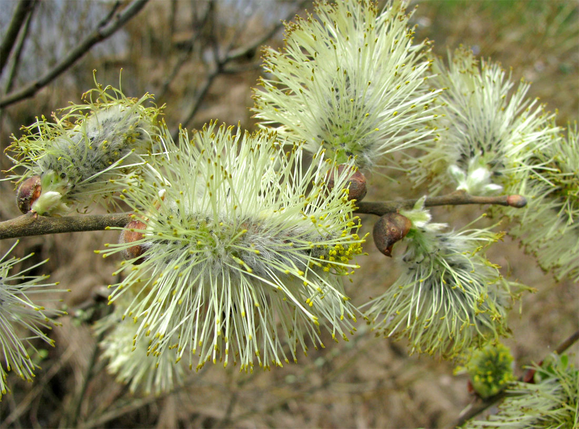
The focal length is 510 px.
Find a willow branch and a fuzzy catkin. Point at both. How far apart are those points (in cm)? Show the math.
Willow branch: pixel (439, 201), depth ≈ 6.1 cm
Fuzzy catkin: pixel (238, 250), depth ≈ 4.9 cm
Offset across the image ≈ 2.4 cm
Depth offset = 6.1 - 4.9 = 1.2 cm
Distance = sqrt(offset across the image^2 + depth offset^2) = sqrt(2.4^2 + 1.2^2) = 2.7 cm
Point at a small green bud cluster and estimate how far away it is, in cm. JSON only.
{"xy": [490, 369], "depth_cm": 7.1}
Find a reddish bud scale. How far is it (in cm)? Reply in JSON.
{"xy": [390, 231], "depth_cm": 5.6}
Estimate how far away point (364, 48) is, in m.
0.06
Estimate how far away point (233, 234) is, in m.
0.05
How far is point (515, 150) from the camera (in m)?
0.07
